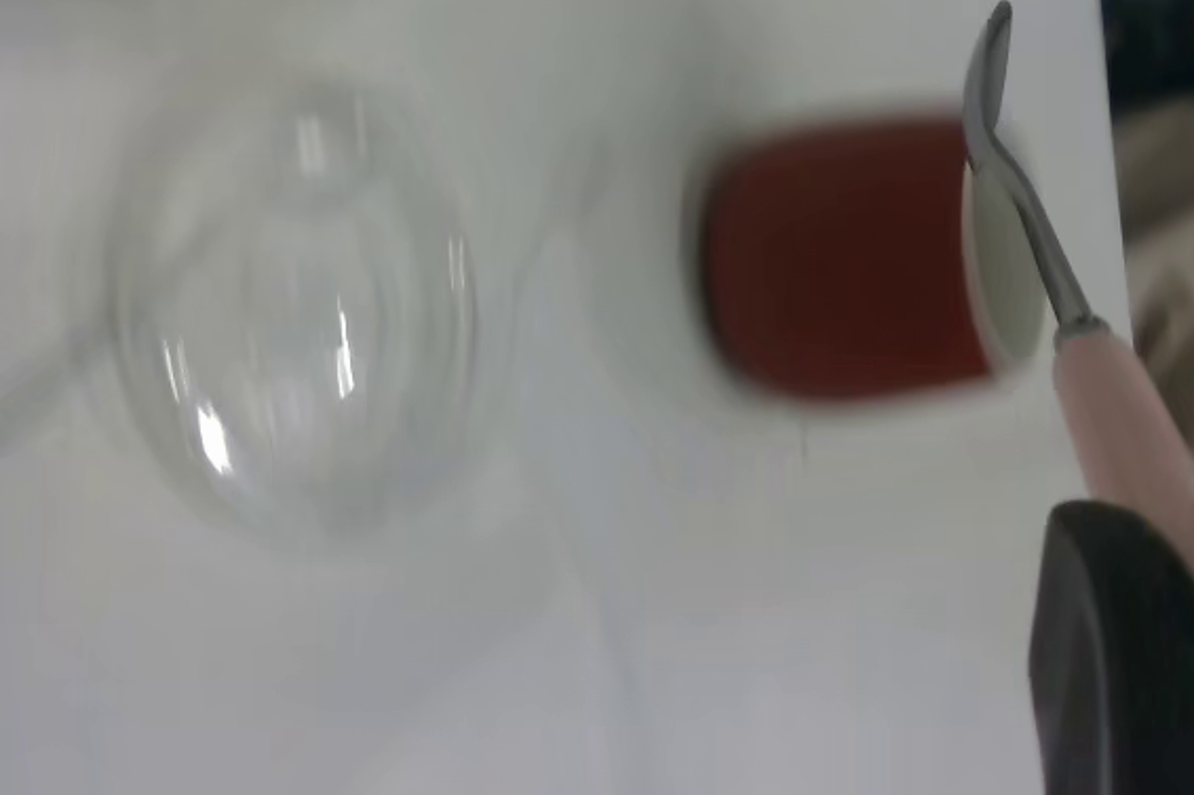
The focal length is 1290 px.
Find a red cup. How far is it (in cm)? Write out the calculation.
Location: (870, 268)
Endpoints: (847, 123), (888, 392)
Apparent span = sqrt((888 - 847)^2 + (392 - 123)^2) = 272 px
Real span ≈ 8.6 cm
Depth = focal length * real span / apparent span = 1290 * 8.6 / 272 = 40.8 cm
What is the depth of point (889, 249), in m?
0.379
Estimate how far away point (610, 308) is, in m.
0.371
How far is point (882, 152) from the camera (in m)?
0.393
